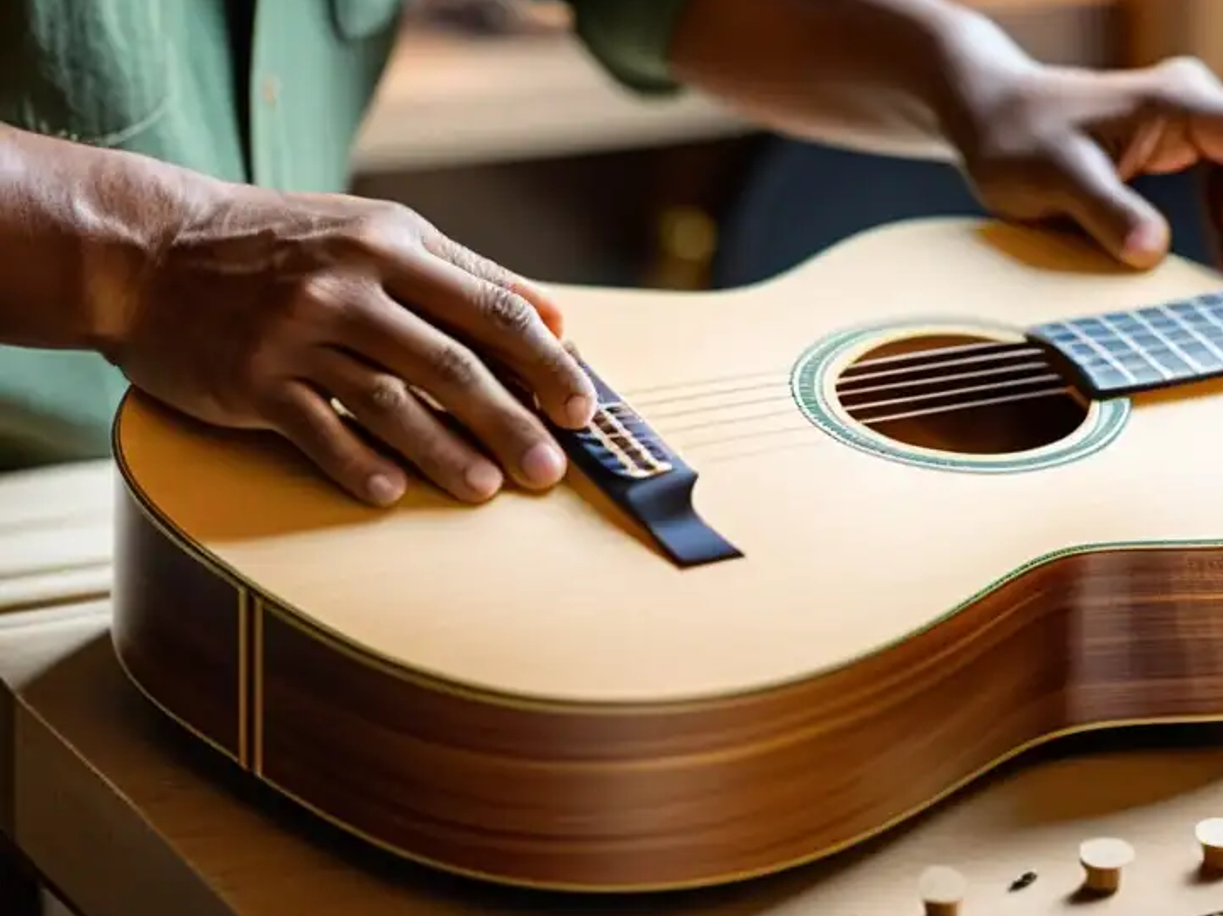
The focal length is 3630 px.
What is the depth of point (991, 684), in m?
1.77
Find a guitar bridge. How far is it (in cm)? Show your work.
Location: (643, 477)
Endpoints: (582, 367), (714, 562)
Size in pixels = √((714 - 582)² + (562 - 367)²) = 235 px
Actual size ≈ 11.9 cm
Depth = focal length × actual size / size in pixels = 3630 × 11.9 / 235 = 183.8 cm
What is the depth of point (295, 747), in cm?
170.5
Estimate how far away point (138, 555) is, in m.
1.79
